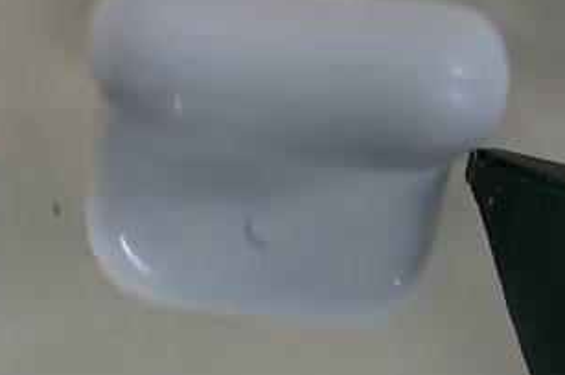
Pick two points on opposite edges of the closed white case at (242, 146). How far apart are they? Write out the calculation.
Actual size ~ 4.8 cm
Edges: (97, 132), (452, 167)
Apparent size = sqrt((452 - 97)**2 + (167 - 132)**2) = 357 px
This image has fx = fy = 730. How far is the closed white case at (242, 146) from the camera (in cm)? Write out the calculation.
Depth = focal length * actual size / apparent size = 730 * 4.8 / 357 = 9.8 cm
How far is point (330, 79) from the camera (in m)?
0.09
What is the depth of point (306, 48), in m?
0.09
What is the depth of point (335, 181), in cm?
9.2
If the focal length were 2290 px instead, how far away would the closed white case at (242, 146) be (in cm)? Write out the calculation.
Depth = focal length * actual size / apparent size = 2290 * 4.8 / 357 = 30.8 cm
